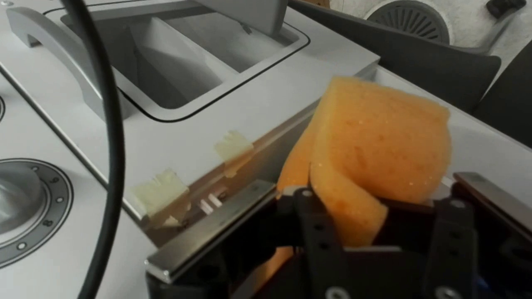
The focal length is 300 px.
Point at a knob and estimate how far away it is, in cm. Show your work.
Location: (21, 188)
Endpoints: (21, 166), (21, 224)
Apparent size = 224 - 166 = 58 px
True size ≈ 2.6 cm
Distance from the camera = focal length · true size / apparent size = 300 · 2.6 / 58 = 13.4 cm
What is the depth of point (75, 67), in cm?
17.3
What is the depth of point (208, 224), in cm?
10.6
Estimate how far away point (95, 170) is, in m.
0.156
